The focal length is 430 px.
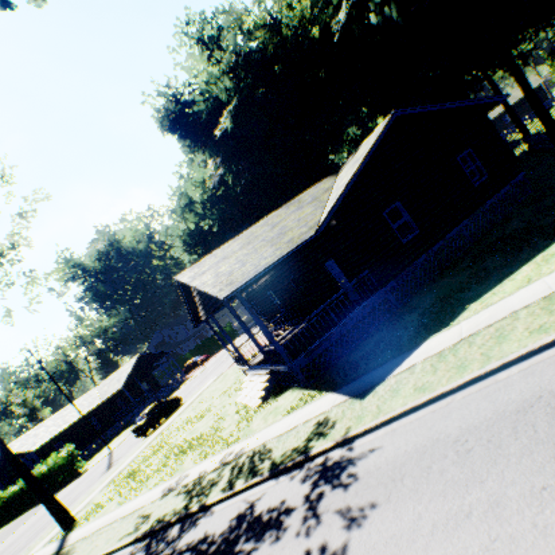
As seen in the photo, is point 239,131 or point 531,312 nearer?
point 531,312

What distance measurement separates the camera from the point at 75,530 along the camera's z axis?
1951 centimetres

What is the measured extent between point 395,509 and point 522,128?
38.7 m

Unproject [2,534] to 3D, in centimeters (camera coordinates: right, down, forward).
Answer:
(-2449, 2311, 3896)

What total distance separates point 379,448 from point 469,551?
3.57 m

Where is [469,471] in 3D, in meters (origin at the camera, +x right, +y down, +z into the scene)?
(2.81, 2.84, 5.89)

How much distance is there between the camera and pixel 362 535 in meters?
6.21

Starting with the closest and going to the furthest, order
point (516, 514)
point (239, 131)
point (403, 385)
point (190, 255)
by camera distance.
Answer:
point (516, 514), point (403, 385), point (239, 131), point (190, 255)

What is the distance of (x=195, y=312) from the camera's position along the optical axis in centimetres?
2406

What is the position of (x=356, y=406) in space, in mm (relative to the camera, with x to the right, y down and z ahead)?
(2042, 3321, 10632)

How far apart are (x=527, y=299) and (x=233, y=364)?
104 ft

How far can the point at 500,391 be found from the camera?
7.19 meters

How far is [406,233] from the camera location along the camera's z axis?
98.1 ft

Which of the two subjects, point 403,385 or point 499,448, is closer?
point 499,448

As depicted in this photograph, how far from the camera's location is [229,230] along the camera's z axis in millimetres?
37712

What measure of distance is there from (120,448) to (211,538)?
32505 millimetres

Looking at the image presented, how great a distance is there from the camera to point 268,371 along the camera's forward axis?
1809 cm

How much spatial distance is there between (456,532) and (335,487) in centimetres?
329

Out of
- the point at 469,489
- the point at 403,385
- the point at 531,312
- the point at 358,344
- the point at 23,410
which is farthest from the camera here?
the point at 23,410

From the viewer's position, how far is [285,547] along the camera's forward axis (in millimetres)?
7295

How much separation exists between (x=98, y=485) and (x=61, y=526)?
530 centimetres

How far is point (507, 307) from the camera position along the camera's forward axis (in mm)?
9968

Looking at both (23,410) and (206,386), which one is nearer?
(206,386)
